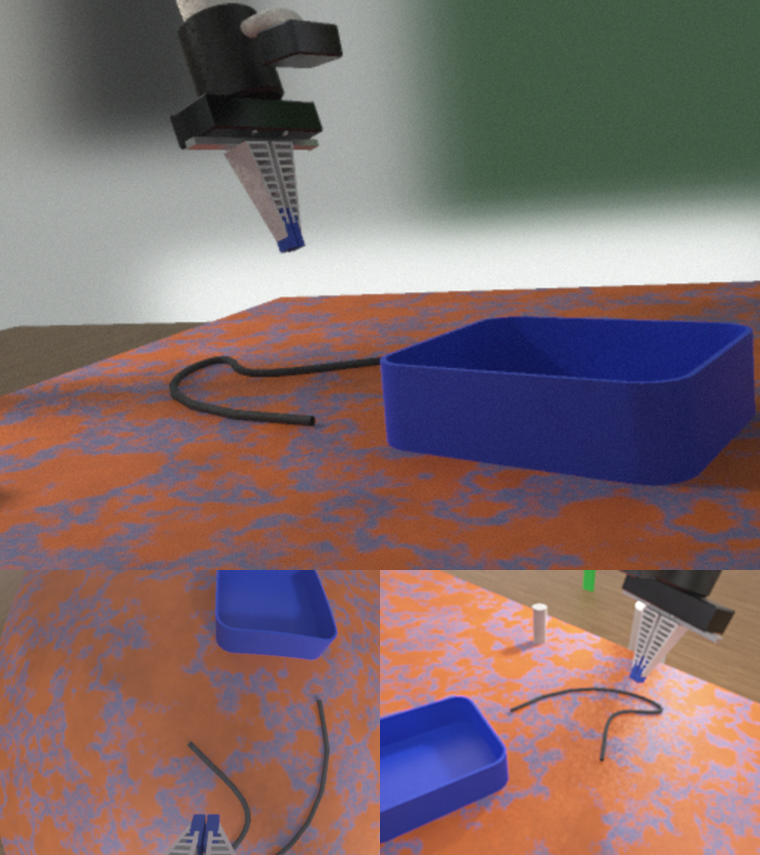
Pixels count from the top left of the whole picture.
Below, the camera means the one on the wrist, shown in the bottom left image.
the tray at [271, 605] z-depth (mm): 249
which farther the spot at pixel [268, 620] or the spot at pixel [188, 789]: spot at pixel [268, 620]
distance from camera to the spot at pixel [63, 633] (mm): 287
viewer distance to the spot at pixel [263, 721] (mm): 212
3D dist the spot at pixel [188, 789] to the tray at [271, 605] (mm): 251
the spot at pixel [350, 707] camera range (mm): 203
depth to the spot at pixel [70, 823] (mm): 208
